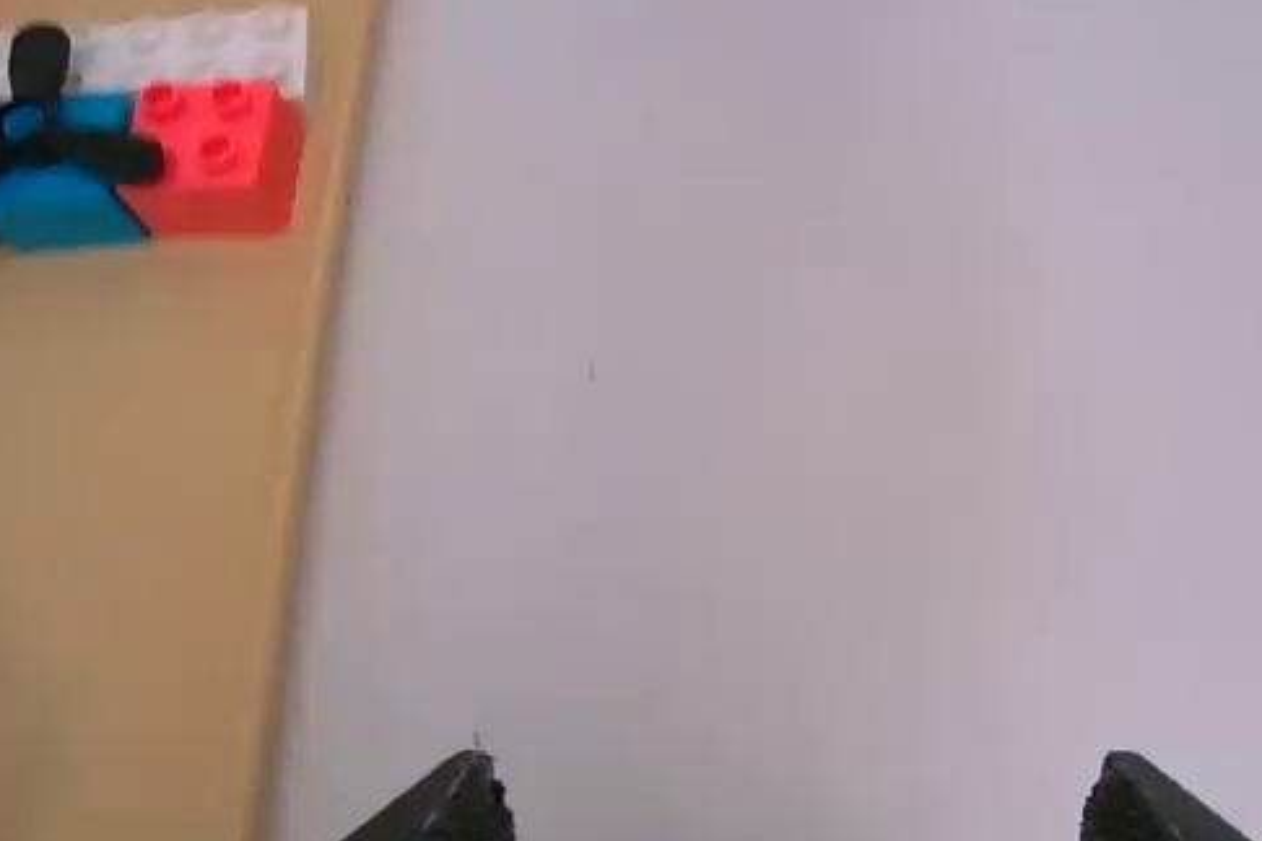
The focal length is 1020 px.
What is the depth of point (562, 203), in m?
0.26
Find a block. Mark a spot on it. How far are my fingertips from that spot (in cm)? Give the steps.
Where the fingertips would meet: at (790, 811), depth ≈ 9.5 cm
Block: at (229, 133), depth ≈ 23.5 cm
Forward = object depth − fingertip depth = 23.5 − 9.5 = 14.0 cm
Right of the fingertips ≈ -13.1 cm
Down from the fingertips ≈ -10.7 cm
Straight-line distance = √(forward² + right² + down²) = √(14.0² + (-13.1)² + (-10.7)²) = 22.0 cm
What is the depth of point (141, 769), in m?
0.20
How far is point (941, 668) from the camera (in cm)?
21.3
